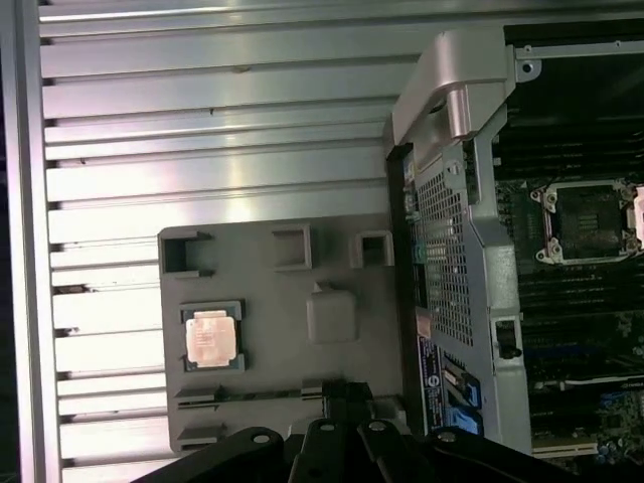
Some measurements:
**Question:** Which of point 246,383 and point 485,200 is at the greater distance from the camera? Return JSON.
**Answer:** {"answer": "point 246,383"}

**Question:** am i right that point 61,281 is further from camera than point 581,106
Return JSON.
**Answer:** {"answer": true}

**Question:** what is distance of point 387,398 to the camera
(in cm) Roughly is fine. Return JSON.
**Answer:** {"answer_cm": 36}

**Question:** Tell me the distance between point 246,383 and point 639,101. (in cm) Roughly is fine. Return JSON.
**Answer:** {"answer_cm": 41}

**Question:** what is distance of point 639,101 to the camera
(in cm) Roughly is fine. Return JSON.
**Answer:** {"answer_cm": 32}

